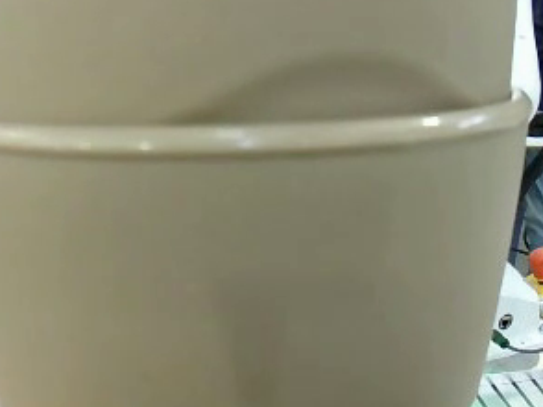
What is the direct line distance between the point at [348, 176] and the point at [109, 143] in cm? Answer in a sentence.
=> The point at [109, 143] lies at a distance from the point at [348, 176] of about 2.2 centimeters.
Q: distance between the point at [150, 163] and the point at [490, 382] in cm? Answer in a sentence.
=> A straight line from the point at [150, 163] to the point at [490, 382] would be 82.0 centimeters long.
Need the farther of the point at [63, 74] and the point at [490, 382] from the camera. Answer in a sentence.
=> Comparing the point at [63, 74] with the point at [490, 382], the object at greater depth is the point at [490, 382].
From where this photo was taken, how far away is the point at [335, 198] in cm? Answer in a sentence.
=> Relative to the camera, the point at [335, 198] sits at a depth of 6.3 centimeters.
